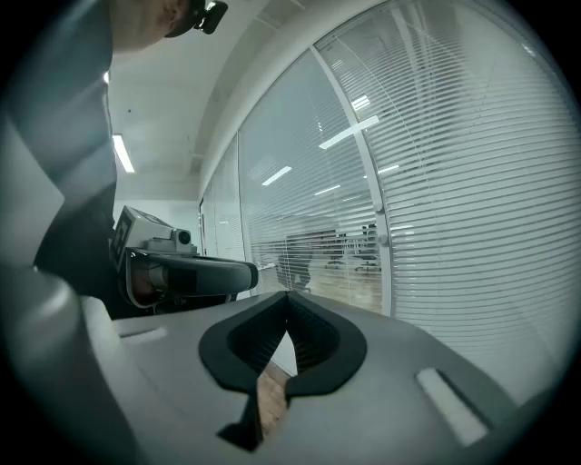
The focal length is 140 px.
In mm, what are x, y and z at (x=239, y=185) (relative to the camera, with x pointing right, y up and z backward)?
(-445, 375, -1109)

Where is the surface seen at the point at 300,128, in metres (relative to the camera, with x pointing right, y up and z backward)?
(0.045, 0.505, -0.596)

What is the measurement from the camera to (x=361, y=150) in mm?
400

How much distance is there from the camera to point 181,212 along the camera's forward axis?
2.73 m

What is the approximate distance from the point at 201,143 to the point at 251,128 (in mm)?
1897

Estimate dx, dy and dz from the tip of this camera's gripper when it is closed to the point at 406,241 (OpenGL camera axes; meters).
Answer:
(0.349, 0.018, -0.229)

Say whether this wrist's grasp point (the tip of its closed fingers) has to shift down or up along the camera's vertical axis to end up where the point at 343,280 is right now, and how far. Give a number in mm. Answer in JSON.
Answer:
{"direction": "down", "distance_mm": 152}

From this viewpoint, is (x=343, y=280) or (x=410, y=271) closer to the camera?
(x=410, y=271)

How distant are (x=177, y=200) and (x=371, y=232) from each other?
3797mm

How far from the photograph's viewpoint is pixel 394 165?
1.110 ft

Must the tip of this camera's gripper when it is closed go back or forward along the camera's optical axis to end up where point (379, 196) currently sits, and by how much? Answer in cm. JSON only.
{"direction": "forward", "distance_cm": 26.7}

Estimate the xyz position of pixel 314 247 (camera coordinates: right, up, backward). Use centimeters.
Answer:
(10.6, -8.2, -60.5)

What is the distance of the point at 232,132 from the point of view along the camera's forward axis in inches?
46.63

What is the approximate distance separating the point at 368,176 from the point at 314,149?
0.28m

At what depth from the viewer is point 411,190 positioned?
312 millimetres

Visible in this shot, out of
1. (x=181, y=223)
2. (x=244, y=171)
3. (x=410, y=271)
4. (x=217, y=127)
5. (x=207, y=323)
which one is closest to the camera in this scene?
(x=207, y=323)

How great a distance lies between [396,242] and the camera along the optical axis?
0.36 metres

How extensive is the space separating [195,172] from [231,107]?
2333 mm

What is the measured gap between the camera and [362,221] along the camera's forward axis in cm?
44.3

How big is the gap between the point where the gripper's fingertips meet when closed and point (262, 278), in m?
0.92

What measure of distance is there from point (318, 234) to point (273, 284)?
0.50 metres

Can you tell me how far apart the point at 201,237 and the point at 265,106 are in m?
3.21

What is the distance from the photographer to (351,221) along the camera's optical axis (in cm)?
47.4

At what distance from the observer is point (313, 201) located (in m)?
0.59

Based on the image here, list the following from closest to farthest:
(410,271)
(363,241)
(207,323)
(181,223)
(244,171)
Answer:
(207,323) < (410,271) < (363,241) < (244,171) < (181,223)

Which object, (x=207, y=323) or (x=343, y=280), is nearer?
(x=207, y=323)

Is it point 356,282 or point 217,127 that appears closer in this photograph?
point 356,282
